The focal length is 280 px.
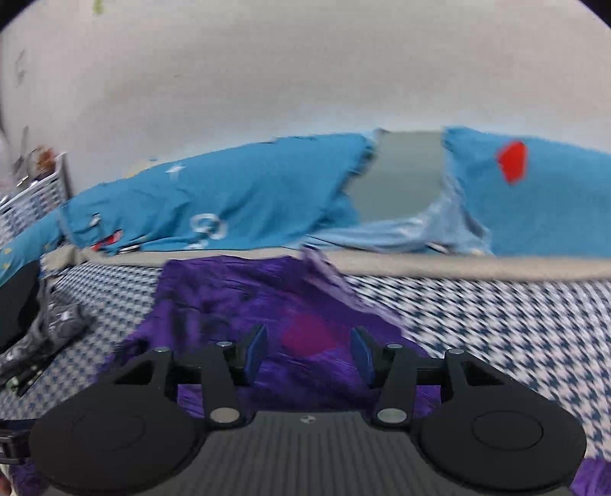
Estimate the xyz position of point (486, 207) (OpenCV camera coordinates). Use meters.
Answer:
(0.227, -0.073, 0.307)

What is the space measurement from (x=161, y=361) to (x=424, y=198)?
0.343 m

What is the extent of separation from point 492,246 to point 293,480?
37.3cm

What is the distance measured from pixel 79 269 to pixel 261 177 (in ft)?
1.901

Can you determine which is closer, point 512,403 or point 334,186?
point 512,403

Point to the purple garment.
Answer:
[267, 305]

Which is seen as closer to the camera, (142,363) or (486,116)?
(142,363)

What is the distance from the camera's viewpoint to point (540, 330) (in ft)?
0.732

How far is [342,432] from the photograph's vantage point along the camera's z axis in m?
0.052

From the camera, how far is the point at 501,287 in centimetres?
29.1

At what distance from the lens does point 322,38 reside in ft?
1.113

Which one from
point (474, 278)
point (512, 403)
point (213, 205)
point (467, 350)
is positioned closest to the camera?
point (512, 403)

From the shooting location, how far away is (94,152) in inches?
23.62

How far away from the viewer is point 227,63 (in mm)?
399

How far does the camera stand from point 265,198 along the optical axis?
0.413 meters

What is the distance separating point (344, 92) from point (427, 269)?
0.292 metres

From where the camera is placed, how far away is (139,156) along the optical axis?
0.564m

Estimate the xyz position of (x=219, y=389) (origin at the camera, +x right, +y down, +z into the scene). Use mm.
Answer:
(-23, 33, 67)
